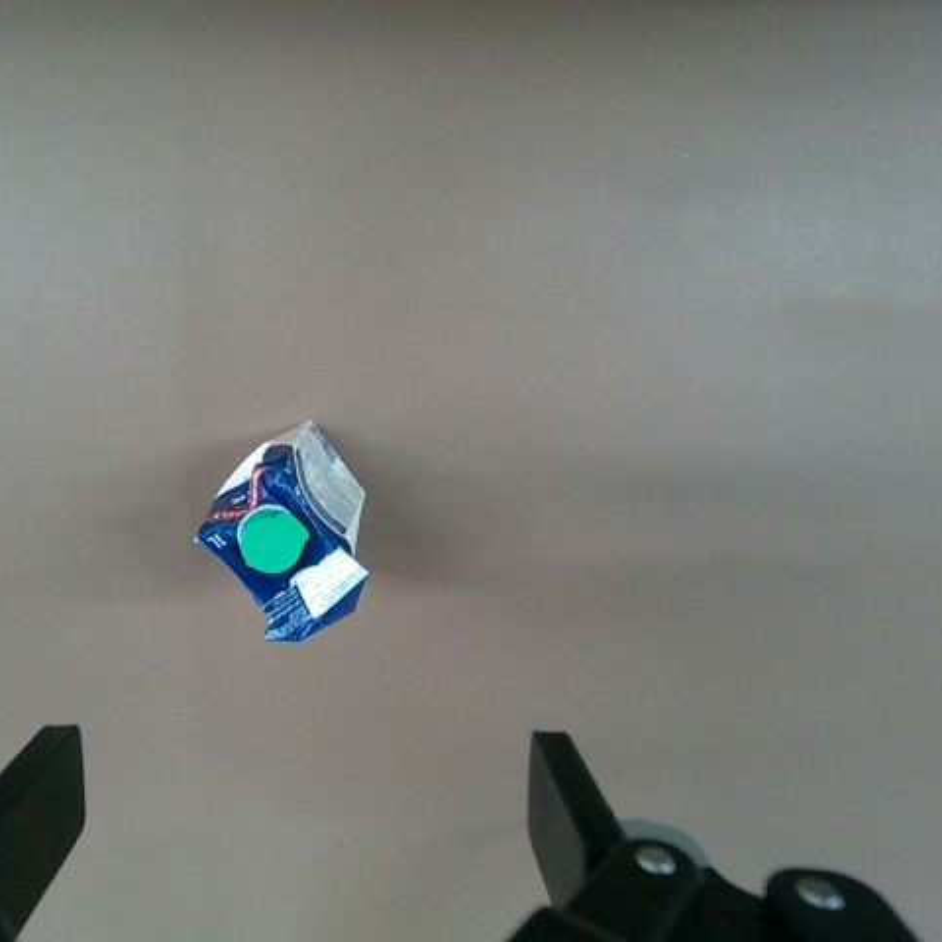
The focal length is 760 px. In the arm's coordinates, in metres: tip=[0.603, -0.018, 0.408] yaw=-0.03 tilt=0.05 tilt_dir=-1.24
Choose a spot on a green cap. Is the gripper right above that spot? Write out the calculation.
Green cap: pixel (273, 534)
Where the gripper would land: (334, 483)
Gap right in the image ≈ -0.029 m
Gap up in the image ≈ -0.004 m
Image right, in the arm's axes = (cos(yaw), sin(yaw)) = (cos(-0.03), sin(-0.03)) = (1.000, -0.030)
Image up, in the arm's axes = (-sin(yaw), cos(yaw)) = (0.030, 1.000)
Move = gap right × image right + gap up × image up = -0.029 × (1.000, -0.030) + (-0.004) × (0.030, 1.000) = (-0.029, -0.003) m
Target = tip + move = (0.603, -0.018) + (-0.029, -0.003) = (0.574, -0.021) m
Distance to move = √((-0.029)² + (-0.003)²) = 0.029 m
Lined up (within 0.02 m)? 0.029 ≥ 0.02, so no
